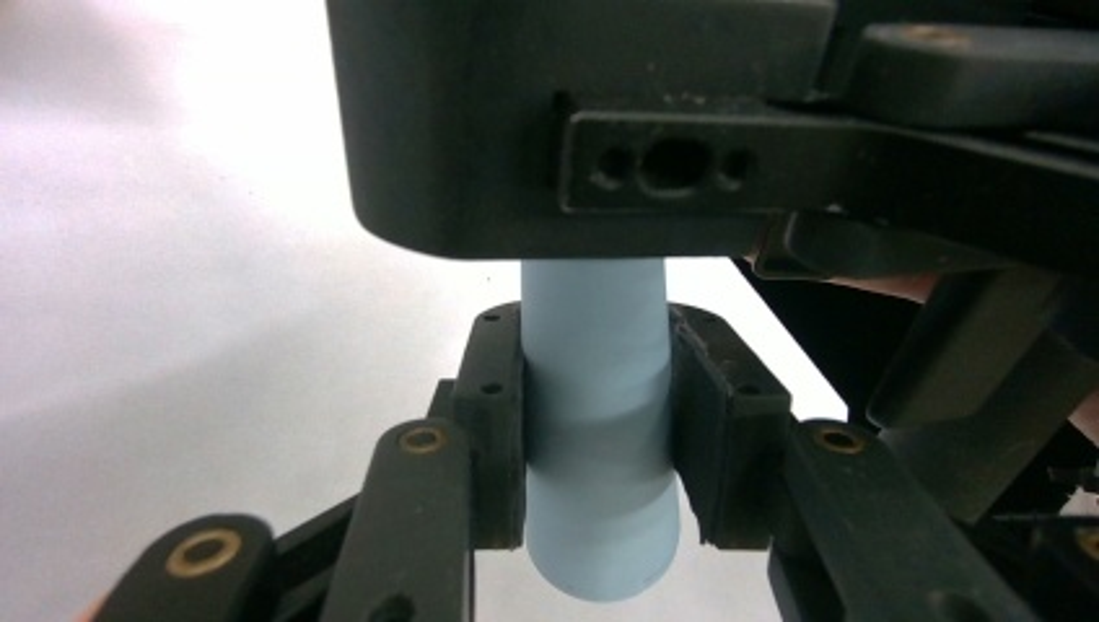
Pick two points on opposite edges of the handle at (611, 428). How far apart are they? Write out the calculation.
Real span ≈ 2.6 cm
Endpoints: (533, 430), (668, 428)
Span in pixels = sqrt((668 - 533)^2 + (430 - 428)^2) = 135 px
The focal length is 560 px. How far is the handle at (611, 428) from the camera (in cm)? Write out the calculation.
Depth = focal length * real span / span in pixels = 560 * 2.6 / 135 = 10.8 cm
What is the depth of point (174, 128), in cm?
15.9
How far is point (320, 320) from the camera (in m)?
0.16
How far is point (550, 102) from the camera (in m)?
0.04
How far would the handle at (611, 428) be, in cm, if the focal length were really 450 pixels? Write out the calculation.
Depth = focal length * real span / span in pixels = 450 * 2.6 / 135 = 8.7 cm
